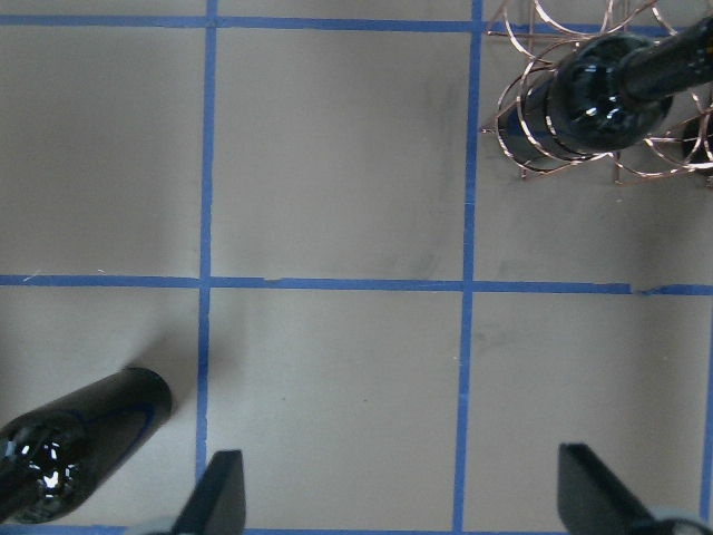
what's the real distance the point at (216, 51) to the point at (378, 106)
15.6 centimeters
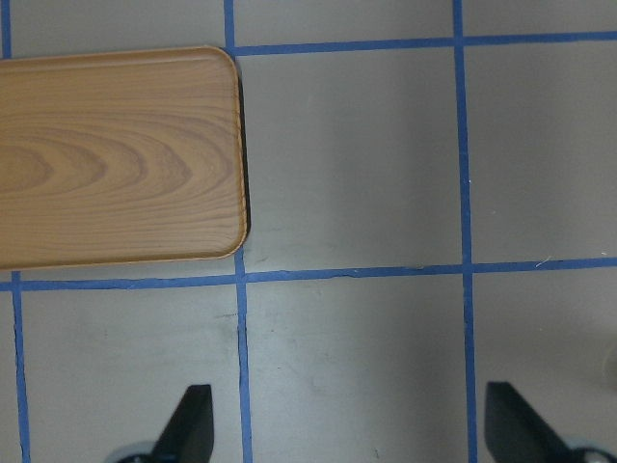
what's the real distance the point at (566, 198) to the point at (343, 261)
24.7 centimeters
